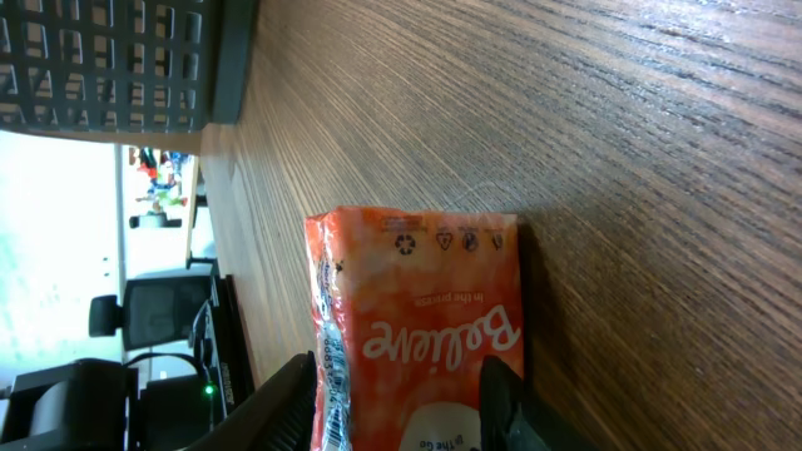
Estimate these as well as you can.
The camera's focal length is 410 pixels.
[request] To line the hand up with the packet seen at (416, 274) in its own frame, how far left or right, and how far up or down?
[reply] right: 4 mm, then up: 24 mm
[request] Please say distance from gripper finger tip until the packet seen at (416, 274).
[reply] ~25 mm
